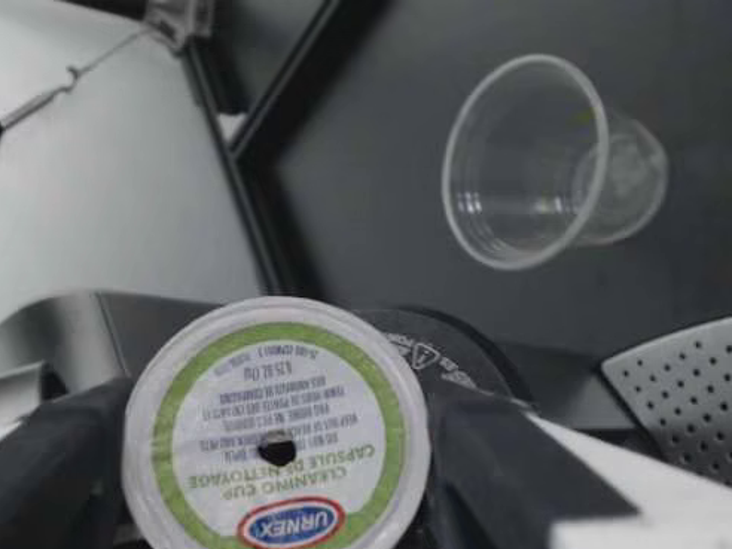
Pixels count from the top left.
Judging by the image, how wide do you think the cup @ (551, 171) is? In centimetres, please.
I'd put it at 9.5 cm.
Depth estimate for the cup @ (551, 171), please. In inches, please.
Around 18.8 in.
